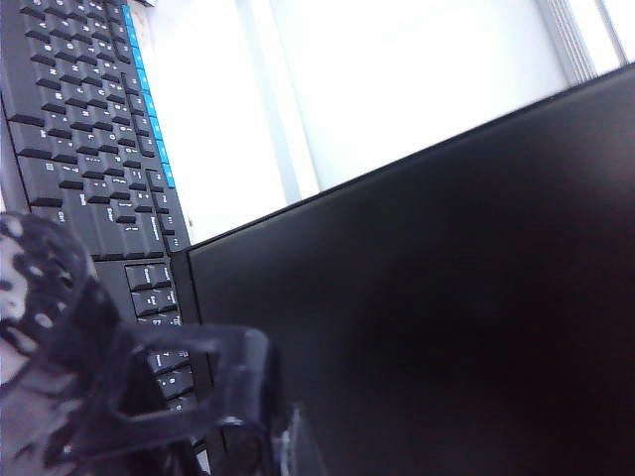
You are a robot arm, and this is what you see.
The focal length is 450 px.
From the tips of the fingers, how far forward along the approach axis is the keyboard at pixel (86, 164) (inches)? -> about 9.7 inches
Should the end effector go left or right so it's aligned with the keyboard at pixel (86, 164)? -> left
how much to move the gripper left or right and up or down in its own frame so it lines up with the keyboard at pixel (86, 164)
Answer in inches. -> 6.7 inches to the left, then 1.9 inches down
